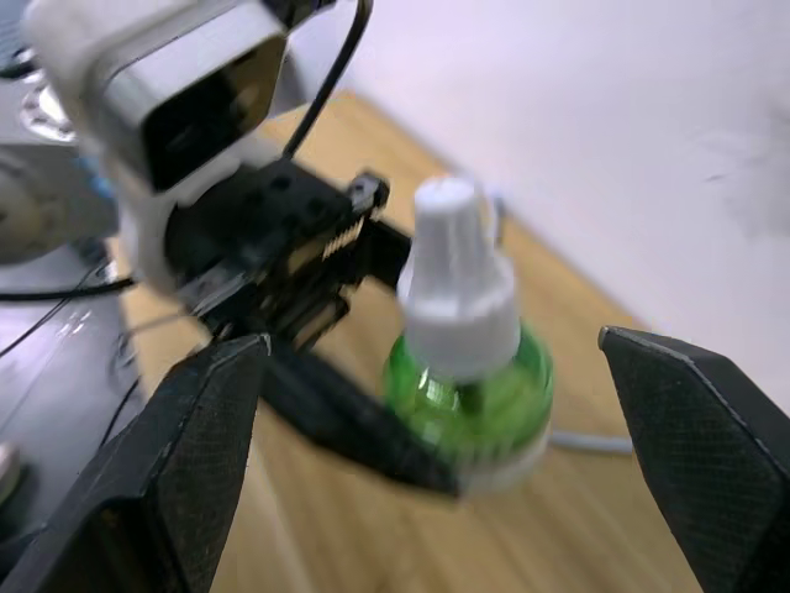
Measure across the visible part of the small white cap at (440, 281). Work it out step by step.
Real span ≈ 2.4 cm
Opposite edges: (398, 286), (512, 273)
Apparent span = √((512 - 398)² + (286 - 273)²) = 115 px
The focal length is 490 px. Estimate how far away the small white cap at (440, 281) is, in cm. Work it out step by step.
Distance from the camera = focal length × real span / apparent span = 490 × 2.4 / 115 = 10.2 cm
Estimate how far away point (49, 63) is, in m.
0.085
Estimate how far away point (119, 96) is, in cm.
9.0
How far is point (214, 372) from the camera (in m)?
0.077
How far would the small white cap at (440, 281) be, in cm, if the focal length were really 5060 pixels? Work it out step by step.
Distance from the camera = focal length × real span / apparent span = 5060 × 2.4 / 115 = 105.6 cm
